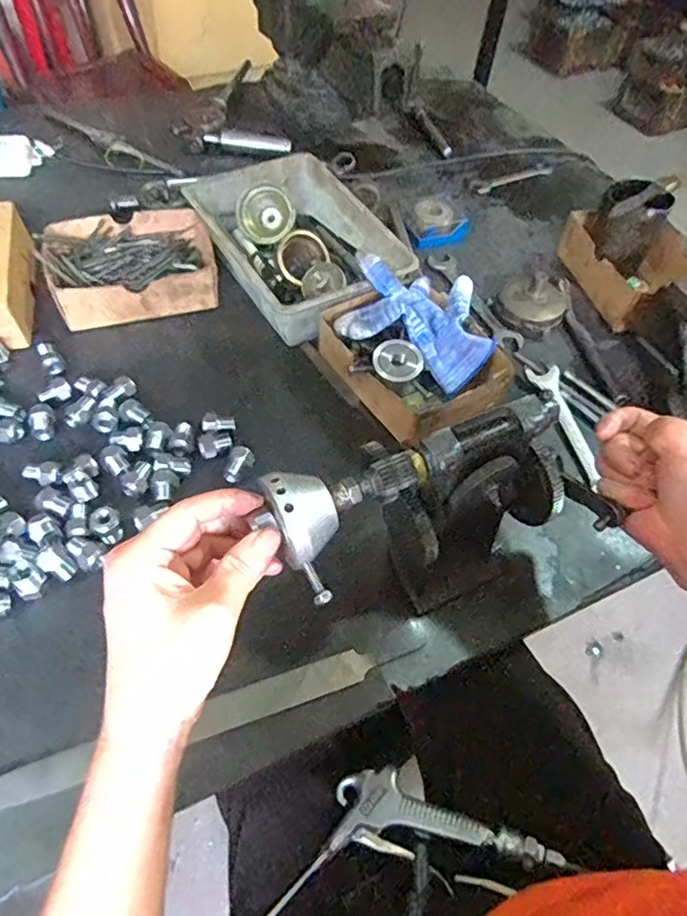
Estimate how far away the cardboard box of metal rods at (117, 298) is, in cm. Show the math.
Edge pixels: (45, 281), (214, 252)
Actual size ≈ 19.0 cm
Size in pixels = √((214 − 45)² + (281 − 252)²) = 171 px
Focal length ≈ 570 px
Depth = focal length × actual size ÷ size in pixels = 570 × 19.0 ÷ 171 = 63.3 cm
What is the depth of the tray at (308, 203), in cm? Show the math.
Edge pixels: (209, 175), (316, 338)
Actual size ≈ 22.4 cm
Size in pixels = √((316 − 209)² + (338 − 175)²) = 195 px
Depth = focal length × actual size ÷ size in pixels = 570 × 22.4 ÷ 195 = 65.5 cm
